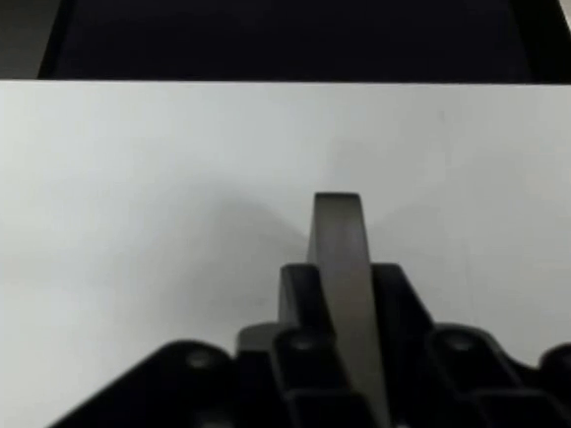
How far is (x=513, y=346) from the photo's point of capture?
0.654 feet

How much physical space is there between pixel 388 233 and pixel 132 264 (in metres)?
0.078

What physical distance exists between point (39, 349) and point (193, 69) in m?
0.329

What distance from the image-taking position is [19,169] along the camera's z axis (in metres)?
0.233

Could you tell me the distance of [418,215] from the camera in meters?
0.228

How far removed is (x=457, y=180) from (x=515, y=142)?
0.029 m

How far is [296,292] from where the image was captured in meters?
0.152

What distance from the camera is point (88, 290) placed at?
0.202m

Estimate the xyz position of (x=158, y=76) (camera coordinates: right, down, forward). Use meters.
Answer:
(-0.085, -0.093, 0.483)

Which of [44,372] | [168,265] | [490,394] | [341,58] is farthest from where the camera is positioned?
[341,58]

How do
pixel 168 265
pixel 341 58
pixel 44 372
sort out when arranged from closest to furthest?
pixel 44 372 < pixel 168 265 < pixel 341 58

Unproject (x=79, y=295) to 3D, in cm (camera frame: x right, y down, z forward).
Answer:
(-5.9, 2.3, 20.1)

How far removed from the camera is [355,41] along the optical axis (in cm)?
51.2

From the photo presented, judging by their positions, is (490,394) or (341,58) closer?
(490,394)

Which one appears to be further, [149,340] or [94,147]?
[94,147]

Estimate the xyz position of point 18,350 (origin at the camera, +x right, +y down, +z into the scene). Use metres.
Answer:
(-0.072, 0.037, 0.188)

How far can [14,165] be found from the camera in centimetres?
23.4

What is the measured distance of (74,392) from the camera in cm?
18.1

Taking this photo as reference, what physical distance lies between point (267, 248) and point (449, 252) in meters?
0.054

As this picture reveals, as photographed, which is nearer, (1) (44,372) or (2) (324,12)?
(1) (44,372)

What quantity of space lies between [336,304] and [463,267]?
0.071m

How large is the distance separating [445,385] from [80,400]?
10.0 cm

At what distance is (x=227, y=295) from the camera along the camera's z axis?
0.668ft
